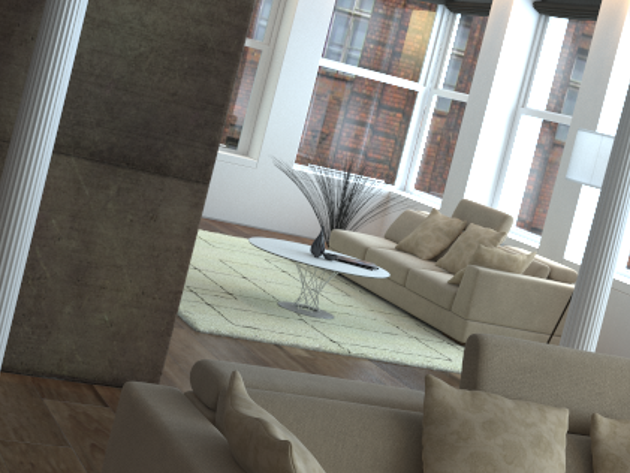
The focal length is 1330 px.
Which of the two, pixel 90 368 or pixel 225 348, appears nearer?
pixel 90 368

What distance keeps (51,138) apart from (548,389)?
7.99 ft

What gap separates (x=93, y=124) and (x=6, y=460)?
1.67 m

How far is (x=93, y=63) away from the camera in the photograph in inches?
230

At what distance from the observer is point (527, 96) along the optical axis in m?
12.7

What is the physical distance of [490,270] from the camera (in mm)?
9540

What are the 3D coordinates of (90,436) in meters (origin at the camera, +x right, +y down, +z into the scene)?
(-0.89, 0.79, 5.36)

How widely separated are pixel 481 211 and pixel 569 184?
0.84 metres

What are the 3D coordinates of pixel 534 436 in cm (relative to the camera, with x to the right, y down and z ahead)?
(65, 59, 397)

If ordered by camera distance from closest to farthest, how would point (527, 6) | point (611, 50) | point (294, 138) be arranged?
point (611, 50)
point (527, 6)
point (294, 138)

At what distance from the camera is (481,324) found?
955 centimetres

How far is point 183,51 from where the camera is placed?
597 centimetres

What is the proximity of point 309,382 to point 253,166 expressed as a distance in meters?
9.54

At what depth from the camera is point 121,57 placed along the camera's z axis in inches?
231

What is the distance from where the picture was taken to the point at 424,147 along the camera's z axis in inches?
564

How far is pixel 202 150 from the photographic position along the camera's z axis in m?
6.11

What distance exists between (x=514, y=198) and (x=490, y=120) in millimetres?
789

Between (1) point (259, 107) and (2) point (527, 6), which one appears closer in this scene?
(2) point (527, 6)

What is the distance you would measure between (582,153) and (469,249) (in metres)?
1.76

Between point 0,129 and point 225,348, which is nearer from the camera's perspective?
point 0,129

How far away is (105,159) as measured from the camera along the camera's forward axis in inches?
234

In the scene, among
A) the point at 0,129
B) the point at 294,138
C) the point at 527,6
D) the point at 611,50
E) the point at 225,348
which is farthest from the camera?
the point at 294,138

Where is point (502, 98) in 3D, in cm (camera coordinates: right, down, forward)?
(180, -133, 1266)
